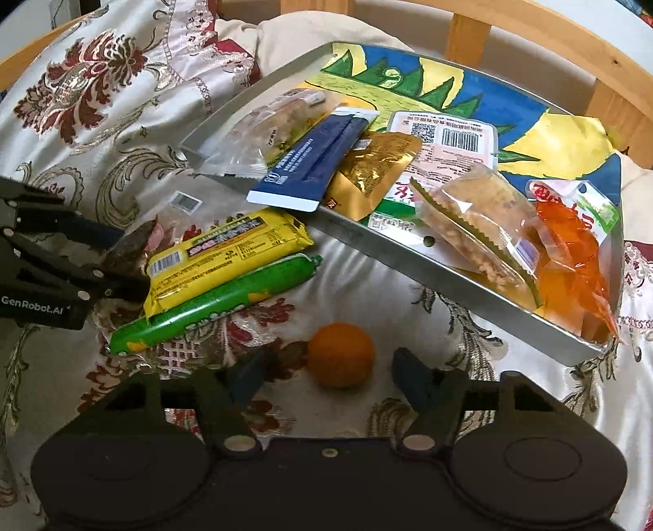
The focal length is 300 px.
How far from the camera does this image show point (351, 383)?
14.5 centimetres

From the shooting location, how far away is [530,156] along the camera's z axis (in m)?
0.224

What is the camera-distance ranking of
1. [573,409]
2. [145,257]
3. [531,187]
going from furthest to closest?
[145,257] > [531,187] > [573,409]

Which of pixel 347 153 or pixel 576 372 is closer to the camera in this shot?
pixel 576 372

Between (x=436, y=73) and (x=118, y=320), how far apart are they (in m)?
0.384

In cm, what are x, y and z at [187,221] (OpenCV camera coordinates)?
(-10.9, -4.6, 21.2)

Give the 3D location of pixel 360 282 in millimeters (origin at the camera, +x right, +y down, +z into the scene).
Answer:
(19, 1, 184)

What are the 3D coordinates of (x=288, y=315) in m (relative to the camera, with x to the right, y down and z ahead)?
(-0.024, 0.019, 0.175)

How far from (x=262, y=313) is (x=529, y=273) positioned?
0.146m

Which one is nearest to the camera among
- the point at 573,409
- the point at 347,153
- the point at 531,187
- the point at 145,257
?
the point at 573,409

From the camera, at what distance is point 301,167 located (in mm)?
191

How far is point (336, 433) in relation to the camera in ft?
0.444

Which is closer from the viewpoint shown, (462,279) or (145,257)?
(462,279)

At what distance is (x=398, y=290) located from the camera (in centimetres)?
17.9

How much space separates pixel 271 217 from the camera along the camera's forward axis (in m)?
0.191

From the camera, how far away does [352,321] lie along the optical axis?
171 mm

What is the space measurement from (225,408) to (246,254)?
11.3cm

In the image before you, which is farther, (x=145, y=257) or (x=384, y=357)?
(x=145, y=257)

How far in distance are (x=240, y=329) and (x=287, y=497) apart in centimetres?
13.7

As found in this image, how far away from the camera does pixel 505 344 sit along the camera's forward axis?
15.3cm

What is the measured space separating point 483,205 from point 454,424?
5.27 inches

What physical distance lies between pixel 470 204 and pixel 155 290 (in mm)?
178

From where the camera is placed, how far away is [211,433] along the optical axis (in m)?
0.058
